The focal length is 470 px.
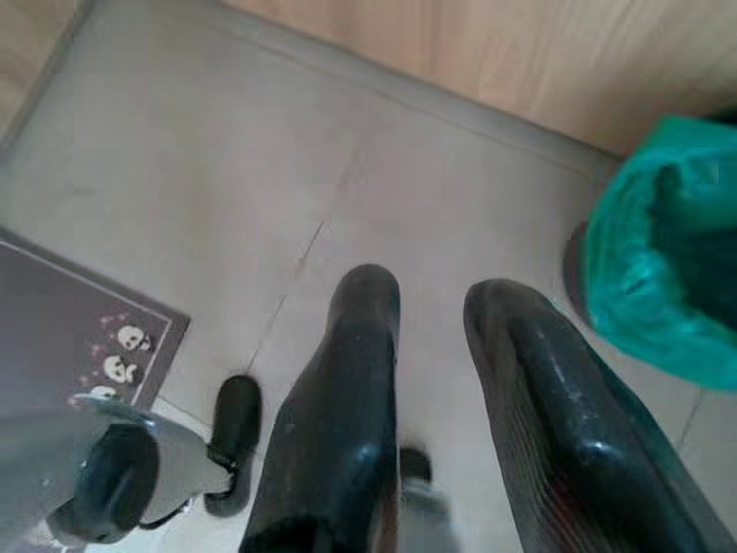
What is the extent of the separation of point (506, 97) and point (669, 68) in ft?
0.763

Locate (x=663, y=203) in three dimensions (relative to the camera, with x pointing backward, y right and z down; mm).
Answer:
(-461, 292, -67)

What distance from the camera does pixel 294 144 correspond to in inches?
28.69

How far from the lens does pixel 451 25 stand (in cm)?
56.3

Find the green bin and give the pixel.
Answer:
[669, 265]

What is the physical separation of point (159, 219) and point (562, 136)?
62.0 cm

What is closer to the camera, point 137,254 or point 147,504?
point 147,504

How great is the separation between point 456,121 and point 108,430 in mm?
588

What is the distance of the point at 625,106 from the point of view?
54.9cm

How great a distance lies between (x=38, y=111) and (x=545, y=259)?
882 mm

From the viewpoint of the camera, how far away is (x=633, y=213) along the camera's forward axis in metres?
0.456

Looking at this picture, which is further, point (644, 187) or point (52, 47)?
point (52, 47)

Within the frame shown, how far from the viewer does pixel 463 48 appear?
59.9 centimetres

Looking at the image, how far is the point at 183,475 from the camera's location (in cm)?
43.7

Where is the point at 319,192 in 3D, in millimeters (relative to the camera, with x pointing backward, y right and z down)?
(-711, -76, -119)

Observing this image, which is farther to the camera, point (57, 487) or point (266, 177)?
point (266, 177)

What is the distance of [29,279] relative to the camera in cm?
73.7

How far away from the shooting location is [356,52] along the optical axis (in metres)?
0.731
